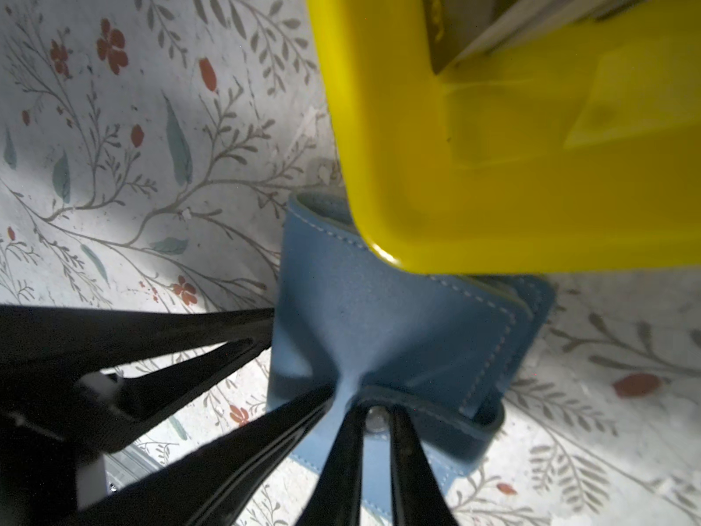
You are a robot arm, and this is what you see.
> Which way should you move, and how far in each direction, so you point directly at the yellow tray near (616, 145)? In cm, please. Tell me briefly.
5.0 centimeters right and 8.0 centimeters up, then it's aligned.
